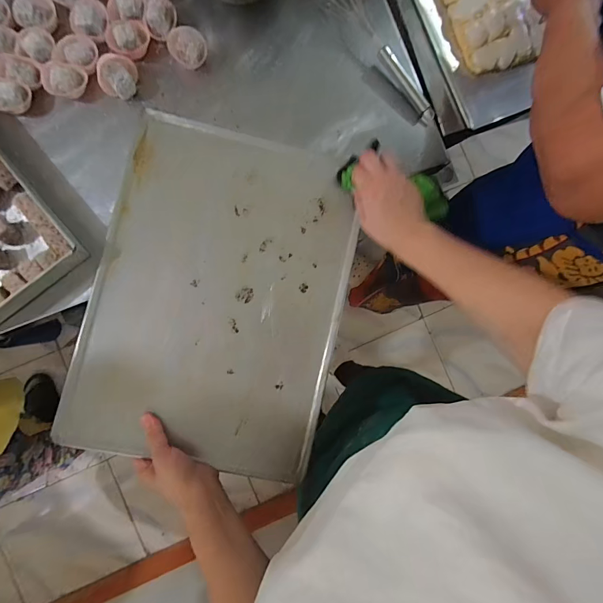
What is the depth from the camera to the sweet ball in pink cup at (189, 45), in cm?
47.6
